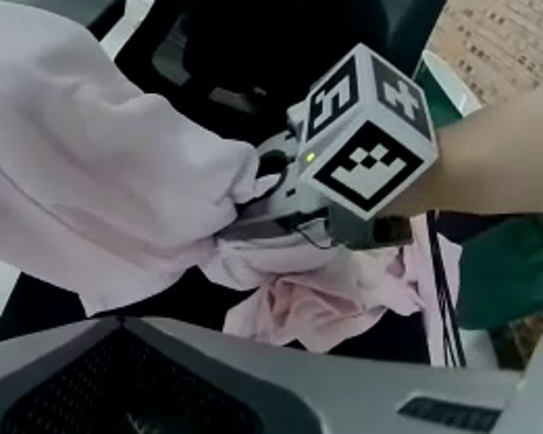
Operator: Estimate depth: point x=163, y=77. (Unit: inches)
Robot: 18.0 in from the camera.
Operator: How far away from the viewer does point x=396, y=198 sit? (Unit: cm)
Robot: Roughly 22.7 cm.
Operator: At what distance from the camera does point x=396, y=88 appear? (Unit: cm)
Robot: Depth: 20.2 cm.
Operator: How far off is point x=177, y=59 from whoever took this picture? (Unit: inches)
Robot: I'd estimate 17.3 in.
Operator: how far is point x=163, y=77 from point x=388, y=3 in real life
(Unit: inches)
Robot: Close to 14.7 in.
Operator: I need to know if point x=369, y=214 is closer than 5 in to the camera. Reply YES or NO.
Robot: NO
